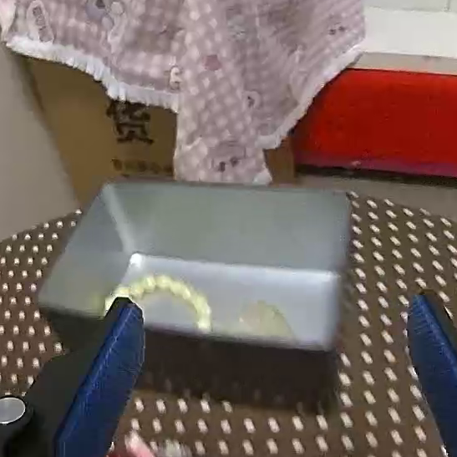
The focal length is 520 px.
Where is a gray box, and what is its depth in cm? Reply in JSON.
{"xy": [262, 258], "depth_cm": 30.9}
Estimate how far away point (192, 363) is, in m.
0.223
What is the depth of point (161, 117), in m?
0.949
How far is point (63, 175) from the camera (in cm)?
114.7
